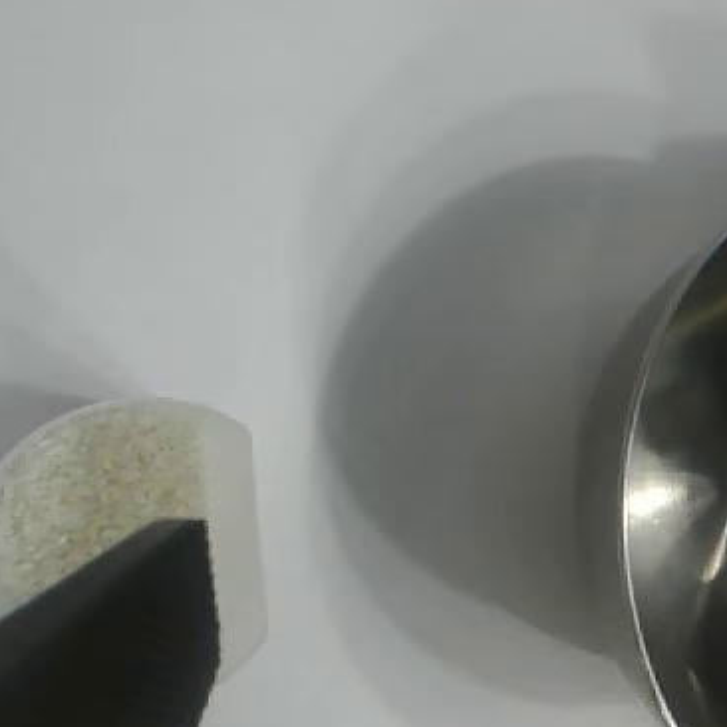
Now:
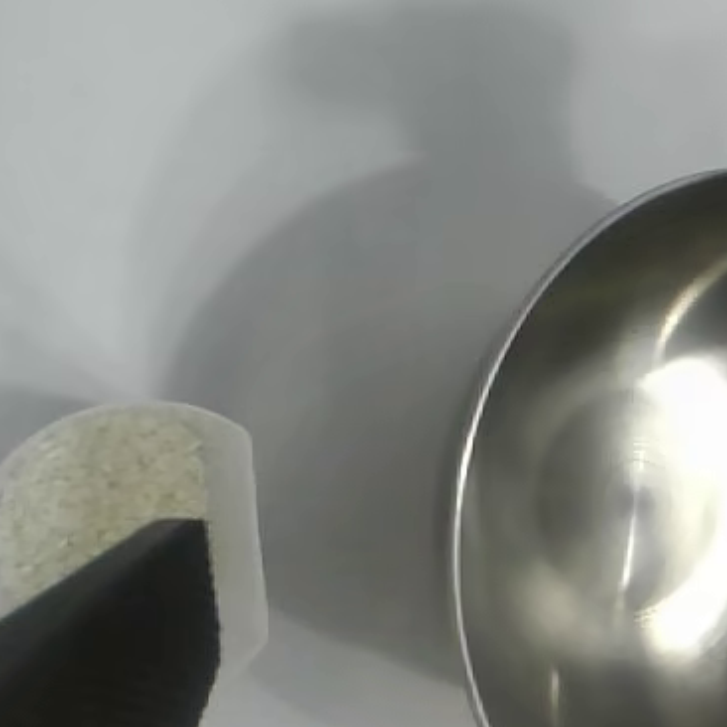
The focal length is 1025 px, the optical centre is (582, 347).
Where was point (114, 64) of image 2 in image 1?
[116, 59]
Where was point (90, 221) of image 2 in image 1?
[91, 217]
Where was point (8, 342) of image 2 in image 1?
[9, 339]
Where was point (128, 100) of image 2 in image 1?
[130, 95]
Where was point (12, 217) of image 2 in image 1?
[14, 213]
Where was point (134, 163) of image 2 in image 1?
[136, 159]
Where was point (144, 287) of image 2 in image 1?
[145, 283]
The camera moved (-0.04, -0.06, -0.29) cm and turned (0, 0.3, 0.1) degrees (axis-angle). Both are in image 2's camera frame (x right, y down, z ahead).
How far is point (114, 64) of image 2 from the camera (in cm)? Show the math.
In image 1: (116, 59)
Lens distortion: small
Corrected for the turn = (116, 59) rotated by (0, -0.3, -0.1) degrees = (109, 59)
Parallax in x = 109 - 114 = -5 px, too small to triangulate
Depth: about 31.4 cm
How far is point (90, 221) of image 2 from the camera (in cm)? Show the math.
In image 1: (91, 217)
Lens distortion: small
Corrected for the turn = (91, 217) rotated by (0, -0.3, -0.1) degrees = (84, 218)
Parallax in x = 84 - 90 = -6 px, too small to triangulate
Depth: about 30.8 cm
